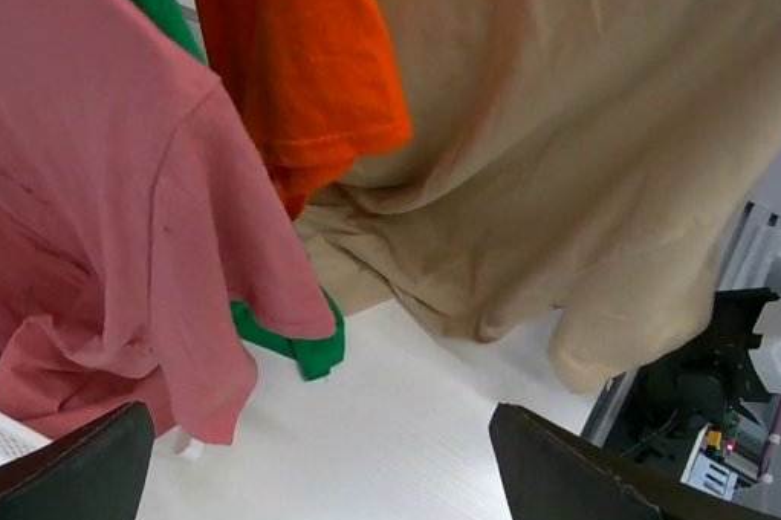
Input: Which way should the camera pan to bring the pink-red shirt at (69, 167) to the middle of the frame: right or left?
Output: left
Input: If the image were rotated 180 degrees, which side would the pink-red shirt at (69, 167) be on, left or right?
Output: right
